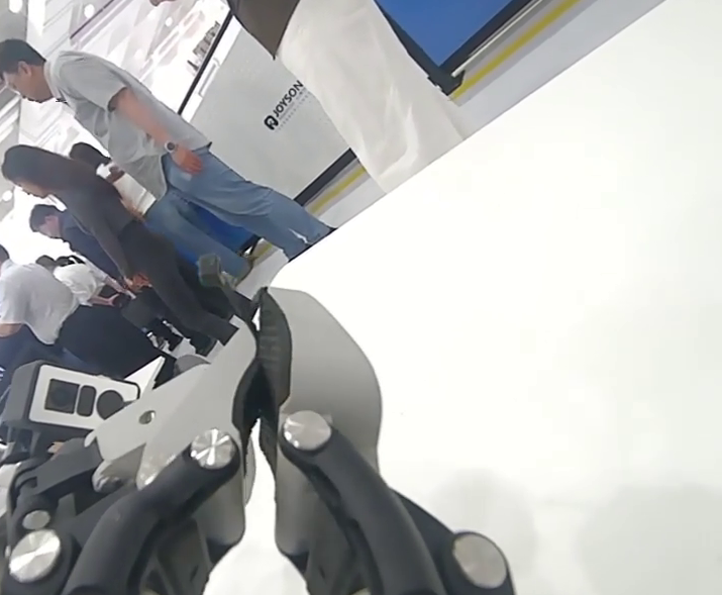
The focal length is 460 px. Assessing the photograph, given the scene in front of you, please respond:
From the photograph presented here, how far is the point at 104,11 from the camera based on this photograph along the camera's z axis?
421.6cm

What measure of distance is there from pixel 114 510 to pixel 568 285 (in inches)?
10.47

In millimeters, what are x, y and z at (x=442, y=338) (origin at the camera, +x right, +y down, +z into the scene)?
(55, 31, 334)

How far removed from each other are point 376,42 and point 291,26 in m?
0.20

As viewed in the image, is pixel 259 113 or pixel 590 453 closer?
pixel 590 453

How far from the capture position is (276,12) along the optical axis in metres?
1.08

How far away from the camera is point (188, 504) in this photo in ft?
0.24

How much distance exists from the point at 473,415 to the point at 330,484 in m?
0.21

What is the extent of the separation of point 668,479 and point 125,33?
210.09 inches

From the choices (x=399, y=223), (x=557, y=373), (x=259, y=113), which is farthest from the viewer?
(x=259, y=113)

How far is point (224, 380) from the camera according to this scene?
3.95 inches

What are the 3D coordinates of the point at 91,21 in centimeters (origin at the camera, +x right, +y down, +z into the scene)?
(-274.5, -277.7, 431.9)

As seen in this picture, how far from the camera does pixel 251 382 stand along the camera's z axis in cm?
10.3

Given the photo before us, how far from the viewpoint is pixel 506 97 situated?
73.53 inches

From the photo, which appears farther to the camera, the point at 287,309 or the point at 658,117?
the point at 658,117

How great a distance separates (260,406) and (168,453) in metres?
0.03

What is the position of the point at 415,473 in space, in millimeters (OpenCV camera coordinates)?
(31, 109, 279)

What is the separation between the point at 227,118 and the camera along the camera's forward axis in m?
2.65

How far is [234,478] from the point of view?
3.08 inches

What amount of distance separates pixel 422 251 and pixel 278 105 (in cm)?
239.1

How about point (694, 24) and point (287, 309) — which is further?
point (694, 24)

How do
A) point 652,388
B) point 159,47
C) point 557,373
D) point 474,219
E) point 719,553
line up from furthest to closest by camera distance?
point 159,47 > point 474,219 > point 557,373 > point 652,388 > point 719,553

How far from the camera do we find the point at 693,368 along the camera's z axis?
20.6cm
